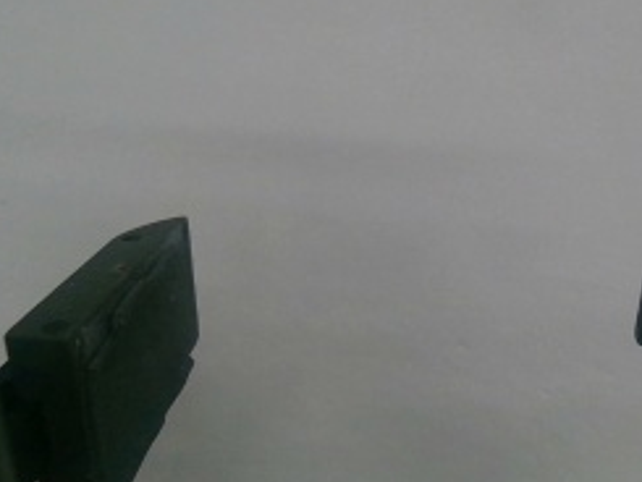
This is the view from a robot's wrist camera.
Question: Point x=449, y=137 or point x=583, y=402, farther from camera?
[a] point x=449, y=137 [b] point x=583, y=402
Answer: [a] point x=449, y=137

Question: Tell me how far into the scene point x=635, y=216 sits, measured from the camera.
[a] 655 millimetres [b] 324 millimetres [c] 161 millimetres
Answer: [c] 161 millimetres

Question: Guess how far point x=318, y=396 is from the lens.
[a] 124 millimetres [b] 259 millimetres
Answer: [a] 124 millimetres

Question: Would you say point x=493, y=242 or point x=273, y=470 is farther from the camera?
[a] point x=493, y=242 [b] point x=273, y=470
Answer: [a] point x=493, y=242

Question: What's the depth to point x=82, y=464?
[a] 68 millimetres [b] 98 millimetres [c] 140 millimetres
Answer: [a] 68 millimetres

